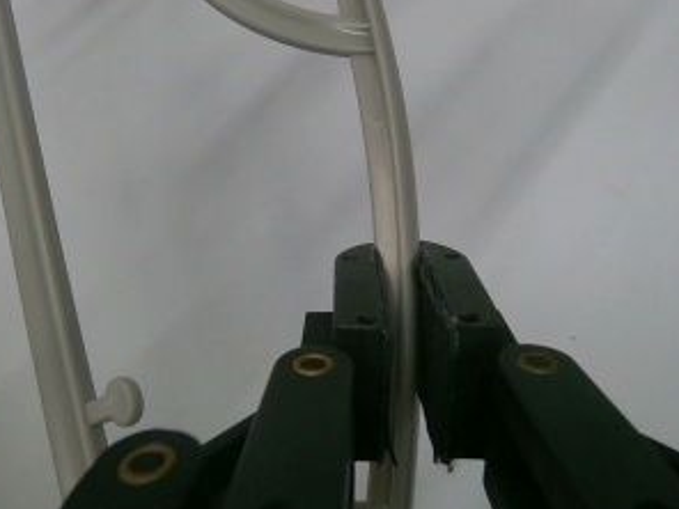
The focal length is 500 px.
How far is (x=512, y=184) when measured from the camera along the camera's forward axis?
19.9 centimetres

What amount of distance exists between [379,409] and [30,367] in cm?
16.3

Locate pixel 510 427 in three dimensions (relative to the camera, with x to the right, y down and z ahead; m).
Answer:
(0.022, 0.022, 0.064)

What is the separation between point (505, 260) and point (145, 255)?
140 mm

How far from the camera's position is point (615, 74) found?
0.215m

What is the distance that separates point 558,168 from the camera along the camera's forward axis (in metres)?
0.200

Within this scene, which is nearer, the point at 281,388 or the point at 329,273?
the point at 281,388

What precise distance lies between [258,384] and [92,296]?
0.246 ft

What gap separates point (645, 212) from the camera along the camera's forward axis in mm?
190

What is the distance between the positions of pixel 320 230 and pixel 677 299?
0.134 m

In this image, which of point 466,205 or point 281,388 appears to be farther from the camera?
point 466,205

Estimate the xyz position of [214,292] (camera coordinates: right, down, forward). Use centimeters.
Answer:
(-4.8, 1.4, 19.0)

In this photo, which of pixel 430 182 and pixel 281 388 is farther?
pixel 430 182

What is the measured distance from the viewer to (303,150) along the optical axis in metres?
0.211

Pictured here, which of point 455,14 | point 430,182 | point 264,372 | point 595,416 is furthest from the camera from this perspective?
point 455,14

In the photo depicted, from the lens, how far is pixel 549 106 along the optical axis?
0.211m

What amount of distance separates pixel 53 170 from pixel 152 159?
4.4 cm

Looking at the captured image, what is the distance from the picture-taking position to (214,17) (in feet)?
0.797

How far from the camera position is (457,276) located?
8.3 cm

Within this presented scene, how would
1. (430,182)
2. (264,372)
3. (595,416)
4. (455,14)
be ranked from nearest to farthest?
(595,416) → (264,372) → (430,182) → (455,14)

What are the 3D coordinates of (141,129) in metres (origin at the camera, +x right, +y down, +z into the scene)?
(-0.088, -0.056, 0.221)

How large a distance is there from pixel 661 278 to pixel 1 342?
248 millimetres

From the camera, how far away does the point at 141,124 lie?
0.221 m
